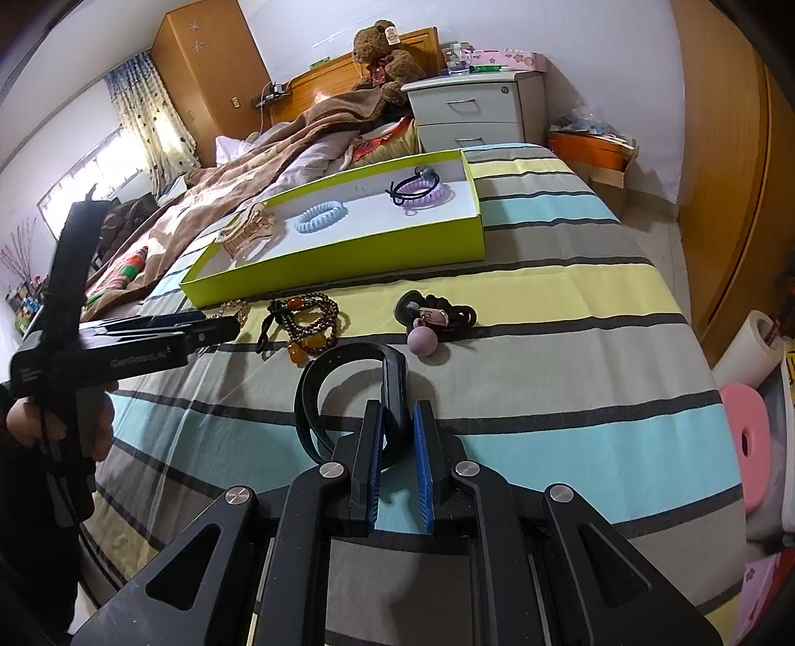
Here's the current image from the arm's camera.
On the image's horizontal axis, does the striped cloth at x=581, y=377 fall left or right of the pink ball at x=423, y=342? right
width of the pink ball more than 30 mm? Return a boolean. false
